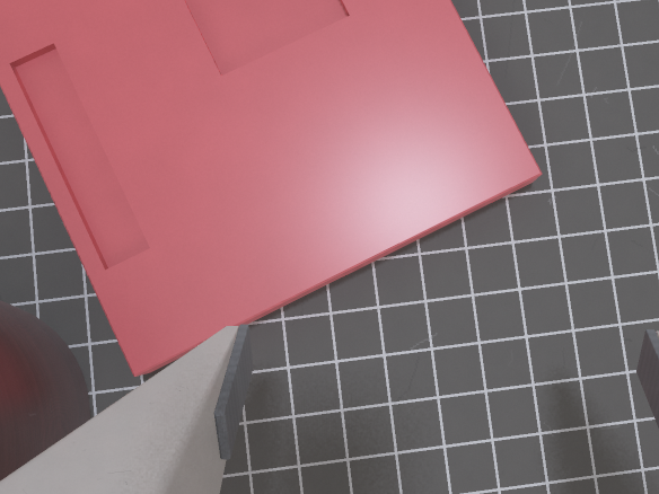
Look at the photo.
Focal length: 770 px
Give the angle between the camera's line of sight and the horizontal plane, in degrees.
84°.
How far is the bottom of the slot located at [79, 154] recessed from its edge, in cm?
0.3 cm.
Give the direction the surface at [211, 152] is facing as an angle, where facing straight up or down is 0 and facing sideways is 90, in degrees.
0°.
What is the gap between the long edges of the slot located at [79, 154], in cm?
1.3 cm.
